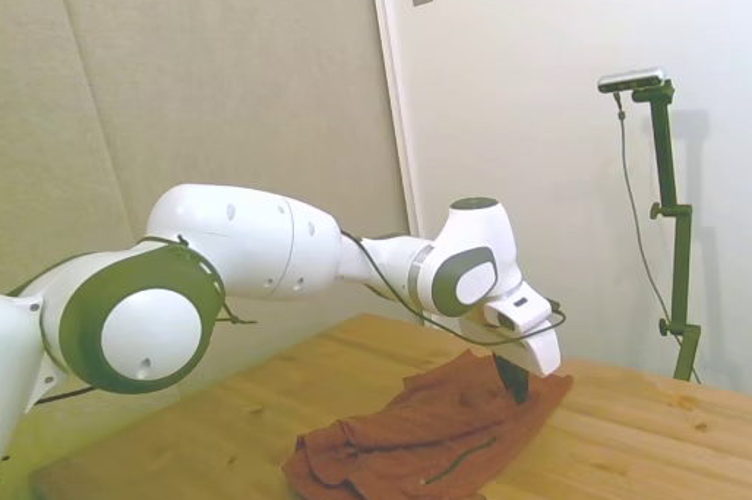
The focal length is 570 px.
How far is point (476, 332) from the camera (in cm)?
91.6
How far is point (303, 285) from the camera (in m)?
0.571
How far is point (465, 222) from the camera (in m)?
0.753
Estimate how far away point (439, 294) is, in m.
0.715
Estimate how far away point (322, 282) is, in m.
0.585
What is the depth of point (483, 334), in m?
0.897
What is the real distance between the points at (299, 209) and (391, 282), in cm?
23.9
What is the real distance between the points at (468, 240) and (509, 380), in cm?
29.0
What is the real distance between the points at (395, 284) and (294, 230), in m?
0.237
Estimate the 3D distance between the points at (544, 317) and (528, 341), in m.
0.040
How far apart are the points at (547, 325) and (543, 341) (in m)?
0.024
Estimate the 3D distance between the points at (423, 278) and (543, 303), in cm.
18.3
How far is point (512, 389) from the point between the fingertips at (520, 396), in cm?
1.7
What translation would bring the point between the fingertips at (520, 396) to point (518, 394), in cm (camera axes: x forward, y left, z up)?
-2.5, 0.5, 1.1
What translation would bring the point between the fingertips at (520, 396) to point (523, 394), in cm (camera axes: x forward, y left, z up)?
-2.6, -0.1, 1.1
